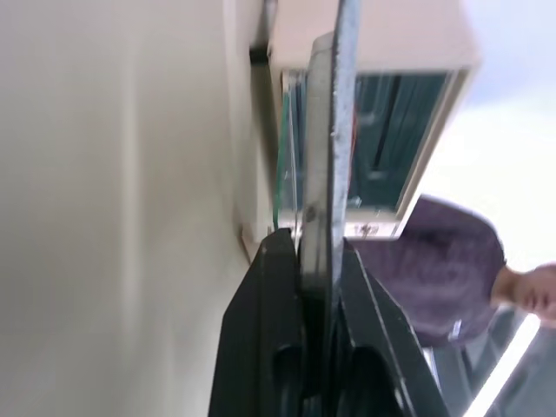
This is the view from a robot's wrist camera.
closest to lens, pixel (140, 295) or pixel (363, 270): pixel (363, 270)
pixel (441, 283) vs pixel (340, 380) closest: pixel (340, 380)
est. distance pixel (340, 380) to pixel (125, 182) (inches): 3
